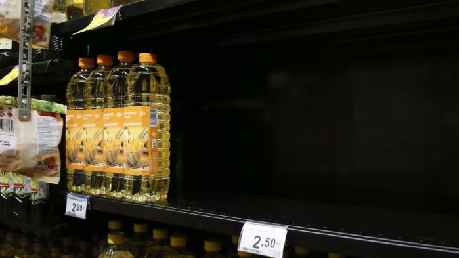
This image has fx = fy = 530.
How far back from the lens is the sunflower oil bottle at (143, 127)?
38 in
What's the z-distance of the price tag at (262, 239) from the camera?
30 in
I want to know how far the bottle label at (140, 140) is from the plastic food package at (21, 138).
11 in
dist the price tag at (262, 239) to the row of oil bottle at (119, 128)?
16 in
